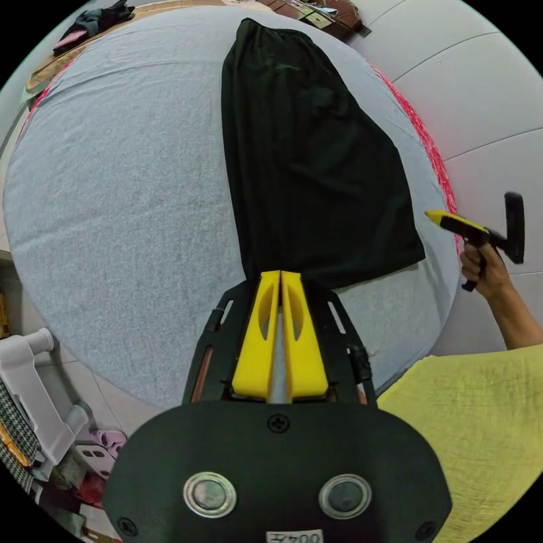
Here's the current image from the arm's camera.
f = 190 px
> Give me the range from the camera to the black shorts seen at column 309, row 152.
It's about 251mm away.
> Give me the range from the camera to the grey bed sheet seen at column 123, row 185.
It's about 161mm away.
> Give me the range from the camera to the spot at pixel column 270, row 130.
It's about 224mm away.
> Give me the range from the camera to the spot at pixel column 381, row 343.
It's about 282mm away.
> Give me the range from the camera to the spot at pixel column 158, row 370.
It's about 160mm away.
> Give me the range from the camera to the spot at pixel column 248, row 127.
It's about 210mm away.
